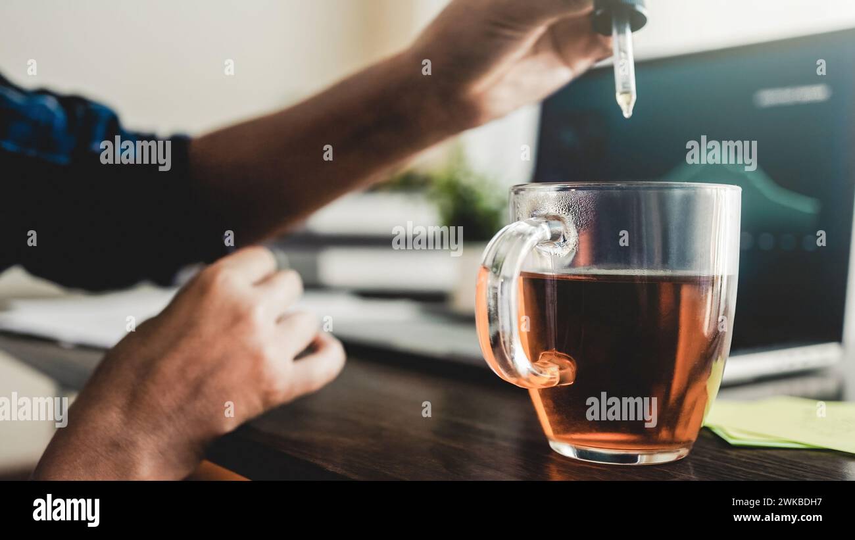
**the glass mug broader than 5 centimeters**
Yes

